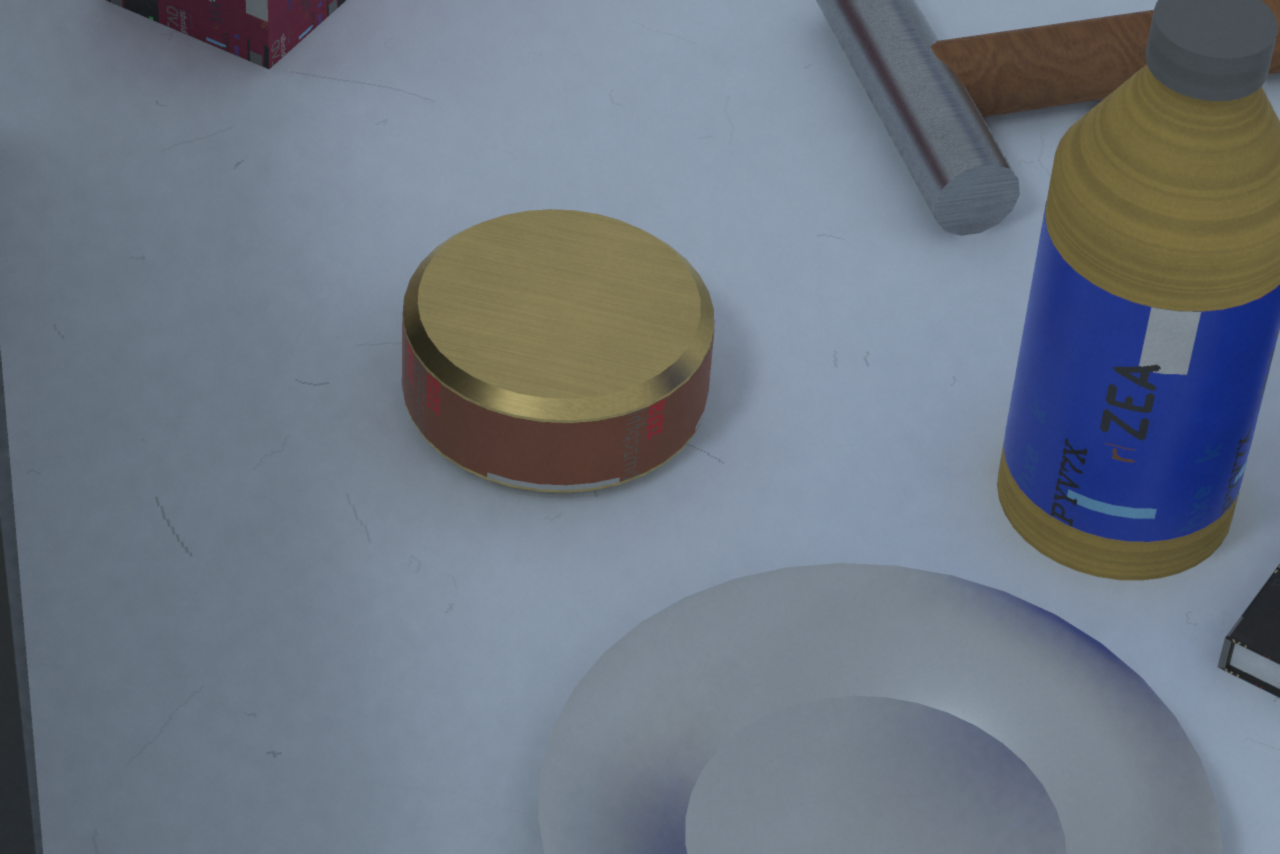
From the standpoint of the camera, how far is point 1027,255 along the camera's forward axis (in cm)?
101.4

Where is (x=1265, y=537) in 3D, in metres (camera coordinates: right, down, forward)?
(0.170, 0.030, 0.934)

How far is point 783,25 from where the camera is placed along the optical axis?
42.81 inches

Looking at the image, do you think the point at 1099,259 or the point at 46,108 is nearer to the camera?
the point at 1099,259

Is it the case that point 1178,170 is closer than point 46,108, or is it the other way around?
point 1178,170

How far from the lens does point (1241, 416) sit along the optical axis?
89.0cm

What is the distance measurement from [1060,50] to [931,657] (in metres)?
0.244

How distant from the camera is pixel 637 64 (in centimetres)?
106.9

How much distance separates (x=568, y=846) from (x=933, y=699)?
4.35 inches

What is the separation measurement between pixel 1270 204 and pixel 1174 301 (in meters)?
0.033

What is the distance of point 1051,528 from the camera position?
91.7 centimetres

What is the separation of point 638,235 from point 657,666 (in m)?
0.142

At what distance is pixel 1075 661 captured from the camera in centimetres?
87.9

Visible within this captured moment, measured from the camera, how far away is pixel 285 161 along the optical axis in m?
1.026

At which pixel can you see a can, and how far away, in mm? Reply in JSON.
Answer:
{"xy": [556, 350], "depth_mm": 921}

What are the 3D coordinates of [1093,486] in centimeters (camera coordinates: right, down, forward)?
(11.8, 1.6, 89.9)

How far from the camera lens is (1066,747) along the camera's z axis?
865 mm

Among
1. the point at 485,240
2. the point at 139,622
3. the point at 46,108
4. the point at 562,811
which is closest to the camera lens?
the point at 562,811
